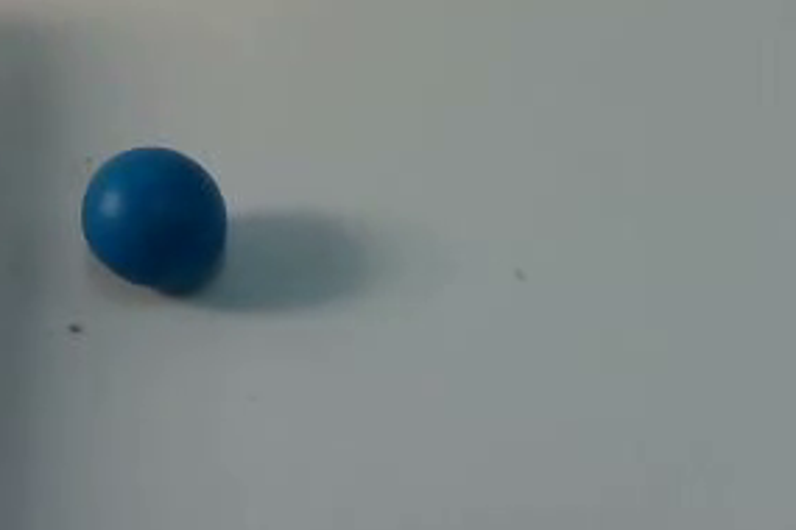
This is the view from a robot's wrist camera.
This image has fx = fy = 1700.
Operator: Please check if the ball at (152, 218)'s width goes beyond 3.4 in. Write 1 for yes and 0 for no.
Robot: 0
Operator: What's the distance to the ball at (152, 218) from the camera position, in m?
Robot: 0.491 m.
